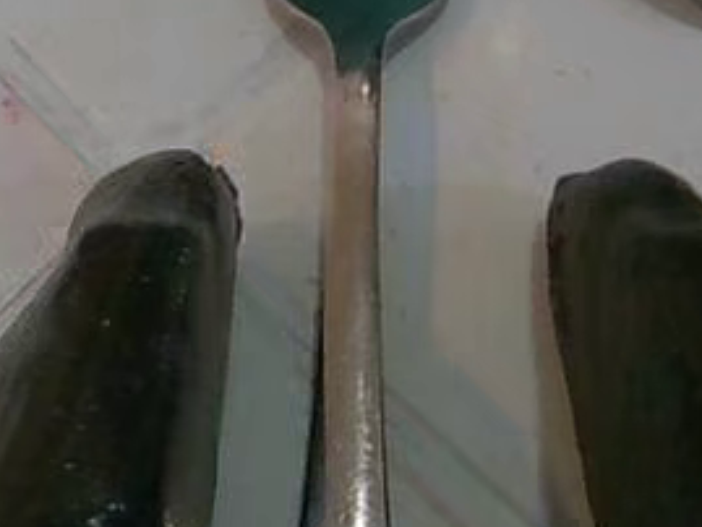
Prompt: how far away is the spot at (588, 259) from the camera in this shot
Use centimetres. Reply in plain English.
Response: Depth: 9.8 cm.

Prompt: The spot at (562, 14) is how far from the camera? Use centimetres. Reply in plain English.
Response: It's 12.5 cm away.

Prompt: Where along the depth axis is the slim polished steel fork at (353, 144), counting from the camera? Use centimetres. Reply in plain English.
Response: Its depth is about 11.5 cm.

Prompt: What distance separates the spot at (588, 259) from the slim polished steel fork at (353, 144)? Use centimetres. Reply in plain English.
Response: Roughly 3.0 cm.

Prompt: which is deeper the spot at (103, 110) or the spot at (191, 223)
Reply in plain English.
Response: The spot at (103, 110) lies farther out.

